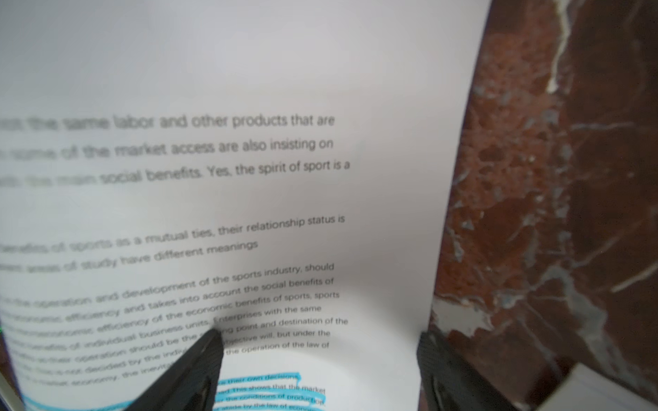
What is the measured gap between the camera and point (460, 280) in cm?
9.1

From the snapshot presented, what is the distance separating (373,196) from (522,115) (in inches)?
2.08

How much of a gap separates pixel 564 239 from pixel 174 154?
124 millimetres

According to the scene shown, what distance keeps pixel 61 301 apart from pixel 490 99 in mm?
152

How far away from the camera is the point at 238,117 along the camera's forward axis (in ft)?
0.215

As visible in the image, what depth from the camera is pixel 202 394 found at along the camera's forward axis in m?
0.079

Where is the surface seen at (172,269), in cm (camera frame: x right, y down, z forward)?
(-5.4, 2.1, 7.9)

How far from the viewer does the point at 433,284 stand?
0.094 m

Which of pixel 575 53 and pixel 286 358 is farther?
pixel 286 358

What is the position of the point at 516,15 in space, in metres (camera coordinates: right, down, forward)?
(0.058, -0.055, 0.076)

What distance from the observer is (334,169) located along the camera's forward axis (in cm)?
8.0

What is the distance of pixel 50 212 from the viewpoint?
6.2 centimetres

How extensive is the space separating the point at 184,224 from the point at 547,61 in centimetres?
12.3

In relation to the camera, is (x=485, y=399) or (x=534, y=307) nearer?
(x=485, y=399)

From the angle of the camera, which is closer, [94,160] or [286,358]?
[94,160]

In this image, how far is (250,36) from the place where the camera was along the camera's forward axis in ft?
0.201

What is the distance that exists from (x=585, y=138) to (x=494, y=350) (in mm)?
74

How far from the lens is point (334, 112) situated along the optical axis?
0.073 meters

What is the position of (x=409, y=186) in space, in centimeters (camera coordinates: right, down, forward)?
(2.8, -0.6, 8.5)

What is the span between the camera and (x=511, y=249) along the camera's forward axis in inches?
3.37

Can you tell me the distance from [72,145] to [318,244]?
7.5cm
